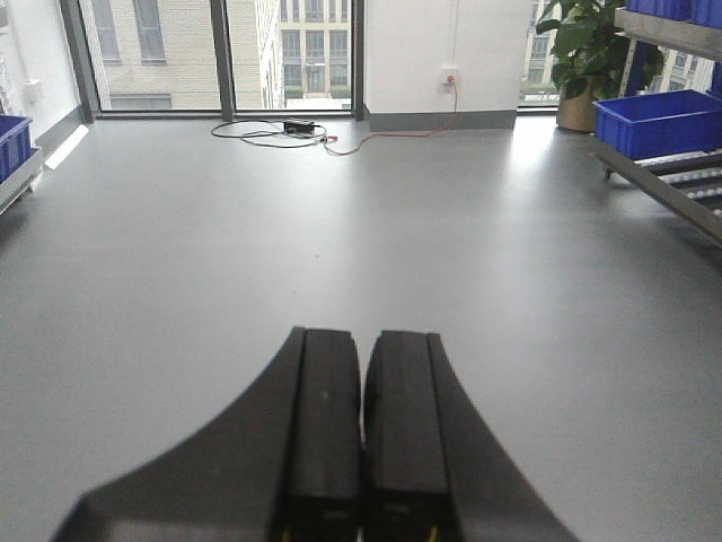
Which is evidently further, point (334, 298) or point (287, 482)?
point (334, 298)

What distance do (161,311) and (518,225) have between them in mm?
1374

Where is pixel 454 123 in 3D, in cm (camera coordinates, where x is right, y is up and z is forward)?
(63.0, 73.2, 333.6)

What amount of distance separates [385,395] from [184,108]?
3.74 metres

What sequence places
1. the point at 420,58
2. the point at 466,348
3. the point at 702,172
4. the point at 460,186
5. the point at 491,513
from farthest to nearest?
1. the point at 420,58
2. the point at 460,186
3. the point at 702,172
4. the point at 466,348
5. the point at 491,513

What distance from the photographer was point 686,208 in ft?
6.30

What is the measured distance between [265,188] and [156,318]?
1025 millimetres

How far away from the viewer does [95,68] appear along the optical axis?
3.45m

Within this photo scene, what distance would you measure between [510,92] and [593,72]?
1.463 ft

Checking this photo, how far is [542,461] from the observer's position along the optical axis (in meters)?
1.22

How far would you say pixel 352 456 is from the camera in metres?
0.10

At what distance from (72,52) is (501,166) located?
2552 mm

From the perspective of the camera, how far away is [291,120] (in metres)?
3.51

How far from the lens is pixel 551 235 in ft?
7.05

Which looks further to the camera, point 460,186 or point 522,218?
point 460,186

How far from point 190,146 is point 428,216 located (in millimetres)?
1518

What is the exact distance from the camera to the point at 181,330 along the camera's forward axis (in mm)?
1627

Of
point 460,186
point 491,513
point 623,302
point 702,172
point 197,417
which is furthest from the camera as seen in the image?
point 460,186

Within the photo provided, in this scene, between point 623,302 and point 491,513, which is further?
point 623,302

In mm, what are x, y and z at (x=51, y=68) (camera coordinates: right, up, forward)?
(-1614, 966, 3048)

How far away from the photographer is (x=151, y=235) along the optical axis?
2155 millimetres

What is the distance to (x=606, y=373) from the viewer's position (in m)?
1.47

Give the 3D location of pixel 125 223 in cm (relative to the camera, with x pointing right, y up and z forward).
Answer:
(-89.5, 9.3, 224.8)
